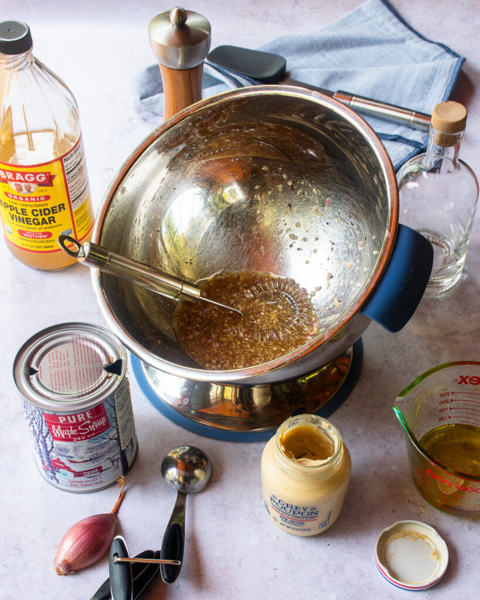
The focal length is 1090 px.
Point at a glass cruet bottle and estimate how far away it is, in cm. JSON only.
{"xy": [440, 196], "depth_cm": 94.1}
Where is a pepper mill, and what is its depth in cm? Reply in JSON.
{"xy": [179, 55], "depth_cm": 91.6}
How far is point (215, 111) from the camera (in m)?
0.890
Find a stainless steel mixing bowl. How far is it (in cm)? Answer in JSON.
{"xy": [252, 218], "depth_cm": 95.4}
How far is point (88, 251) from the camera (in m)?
0.776
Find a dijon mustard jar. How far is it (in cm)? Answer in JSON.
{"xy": [305, 474], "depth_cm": 75.6}
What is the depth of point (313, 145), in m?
0.910
